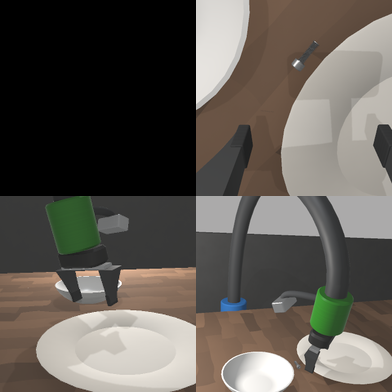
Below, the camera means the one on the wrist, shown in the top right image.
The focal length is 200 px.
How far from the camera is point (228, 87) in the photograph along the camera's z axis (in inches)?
6.14

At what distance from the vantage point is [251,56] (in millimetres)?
149

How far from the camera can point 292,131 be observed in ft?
0.531

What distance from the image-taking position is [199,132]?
0.167m

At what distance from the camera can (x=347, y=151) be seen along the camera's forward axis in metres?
0.189

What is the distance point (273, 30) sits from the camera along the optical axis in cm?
14.4

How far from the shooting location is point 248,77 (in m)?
0.155

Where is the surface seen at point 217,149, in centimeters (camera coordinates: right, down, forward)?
(-6.6, 4.4, 17.5)

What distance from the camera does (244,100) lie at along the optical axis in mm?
162

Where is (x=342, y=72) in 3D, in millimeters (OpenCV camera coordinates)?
(37, -19, 150)

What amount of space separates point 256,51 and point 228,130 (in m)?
0.070

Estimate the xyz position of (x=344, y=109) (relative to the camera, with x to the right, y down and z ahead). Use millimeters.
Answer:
(43, 9, 169)

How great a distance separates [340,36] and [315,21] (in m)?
0.023

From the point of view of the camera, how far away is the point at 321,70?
14.5 centimetres
